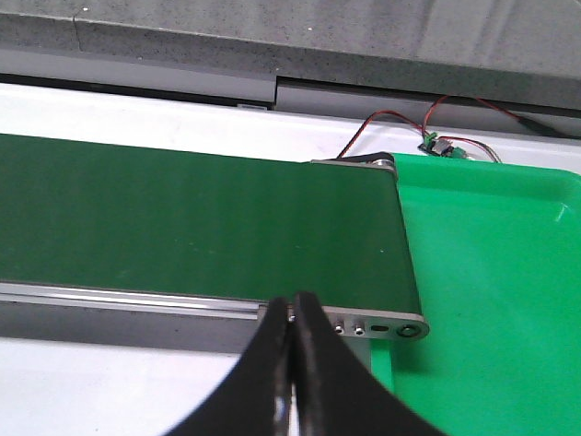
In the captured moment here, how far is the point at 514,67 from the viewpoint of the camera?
1.677 feet

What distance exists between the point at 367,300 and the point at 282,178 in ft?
0.429

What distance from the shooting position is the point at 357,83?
526 mm

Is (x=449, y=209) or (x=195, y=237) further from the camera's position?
(x=449, y=209)

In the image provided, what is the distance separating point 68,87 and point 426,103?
1.455 feet

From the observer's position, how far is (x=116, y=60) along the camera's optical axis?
0.524m

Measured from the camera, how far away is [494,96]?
53.0 cm

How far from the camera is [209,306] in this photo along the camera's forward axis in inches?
11.72

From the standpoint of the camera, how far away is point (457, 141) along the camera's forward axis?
0.552 m

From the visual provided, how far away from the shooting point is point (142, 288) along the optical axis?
29.6cm

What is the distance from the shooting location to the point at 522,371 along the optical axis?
0.350m

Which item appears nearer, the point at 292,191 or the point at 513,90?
the point at 292,191

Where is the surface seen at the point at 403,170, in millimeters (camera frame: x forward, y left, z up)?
(476, -119, 50)

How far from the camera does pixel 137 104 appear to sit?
0.551 m

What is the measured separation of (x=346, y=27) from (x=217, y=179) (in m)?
0.294

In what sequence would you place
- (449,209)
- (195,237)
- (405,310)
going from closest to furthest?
(405,310) → (195,237) → (449,209)

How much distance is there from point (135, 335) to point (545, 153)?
1.662ft

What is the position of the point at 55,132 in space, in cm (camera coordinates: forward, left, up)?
(50.0, 25.8, 9.4)

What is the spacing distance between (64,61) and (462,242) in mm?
485

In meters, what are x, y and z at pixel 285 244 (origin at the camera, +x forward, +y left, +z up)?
(0.333, 0.003, -0.020)

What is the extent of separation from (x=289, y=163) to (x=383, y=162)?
3.37 inches

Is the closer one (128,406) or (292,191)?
(128,406)

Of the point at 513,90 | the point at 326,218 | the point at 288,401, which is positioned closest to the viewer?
the point at 288,401
